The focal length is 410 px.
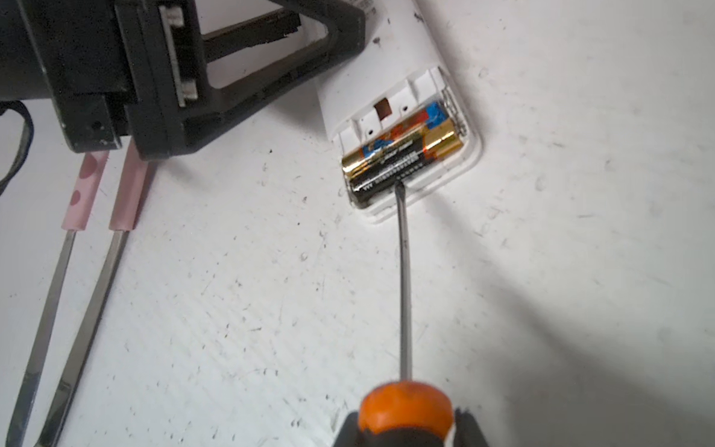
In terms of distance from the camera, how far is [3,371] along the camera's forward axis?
0.296 meters

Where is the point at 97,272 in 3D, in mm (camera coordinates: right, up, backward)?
(-150, -26, -264)

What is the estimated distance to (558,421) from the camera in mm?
101

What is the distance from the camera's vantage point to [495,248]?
0.123 m

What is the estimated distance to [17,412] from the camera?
23.4cm

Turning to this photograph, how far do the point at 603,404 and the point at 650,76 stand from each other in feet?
0.287

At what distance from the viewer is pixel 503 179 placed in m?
0.127

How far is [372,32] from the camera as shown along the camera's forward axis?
6.32 inches

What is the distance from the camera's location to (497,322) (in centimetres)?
11.7

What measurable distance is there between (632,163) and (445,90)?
0.204 ft

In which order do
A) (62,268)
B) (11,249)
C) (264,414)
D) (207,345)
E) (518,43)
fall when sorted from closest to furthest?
(518,43) → (264,414) → (207,345) → (62,268) → (11,249)

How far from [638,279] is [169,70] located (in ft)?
0.471

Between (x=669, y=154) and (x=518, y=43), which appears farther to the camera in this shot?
(x=518, y=43)

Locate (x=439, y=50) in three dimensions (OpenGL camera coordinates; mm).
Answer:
(34, 66, -160)

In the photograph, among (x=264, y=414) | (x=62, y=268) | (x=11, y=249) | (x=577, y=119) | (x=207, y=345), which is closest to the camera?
(x=577, y=119)

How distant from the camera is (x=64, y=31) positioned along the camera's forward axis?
0.122 metres

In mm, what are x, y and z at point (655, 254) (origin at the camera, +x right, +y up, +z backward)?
(77, -8, -96)

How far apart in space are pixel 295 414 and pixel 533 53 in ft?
0.478

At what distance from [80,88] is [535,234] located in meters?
0.141

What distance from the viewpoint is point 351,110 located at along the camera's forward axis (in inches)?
6.08

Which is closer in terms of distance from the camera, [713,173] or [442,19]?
[713,173]

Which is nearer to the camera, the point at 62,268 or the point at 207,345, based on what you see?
the point at 207,345

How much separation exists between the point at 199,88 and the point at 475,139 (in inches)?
3.65
